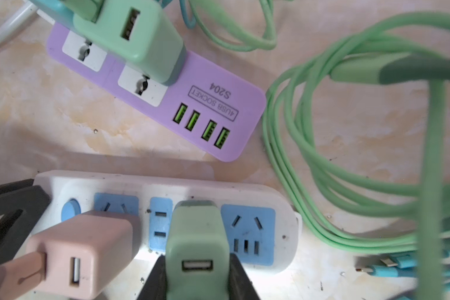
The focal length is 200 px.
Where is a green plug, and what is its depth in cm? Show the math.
Pixel: (198, 229)
Opposite edges: (165, 268), (229, 268)
Span in pixels = 229 - 165 = 64 px
True span ~ 2.5 cm
Distance from the camera = focal length * true span / span in pixels = 200 * 2.5 / 64 = 7.8 cm
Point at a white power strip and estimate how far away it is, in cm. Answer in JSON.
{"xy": [286, 226], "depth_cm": 12.4}
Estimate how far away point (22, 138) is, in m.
0.18
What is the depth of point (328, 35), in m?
0.14
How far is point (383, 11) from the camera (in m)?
0.14
